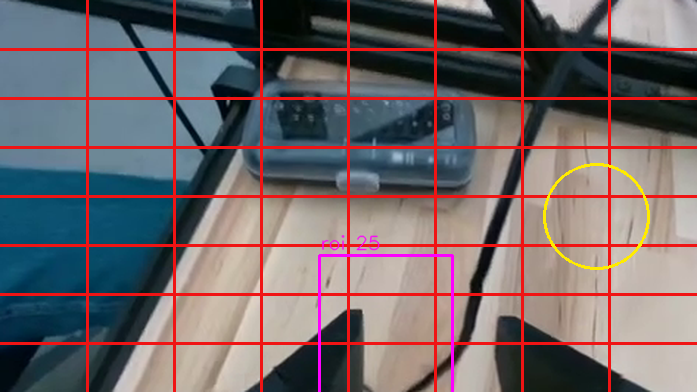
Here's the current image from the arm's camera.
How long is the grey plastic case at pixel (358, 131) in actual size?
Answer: 157 mm
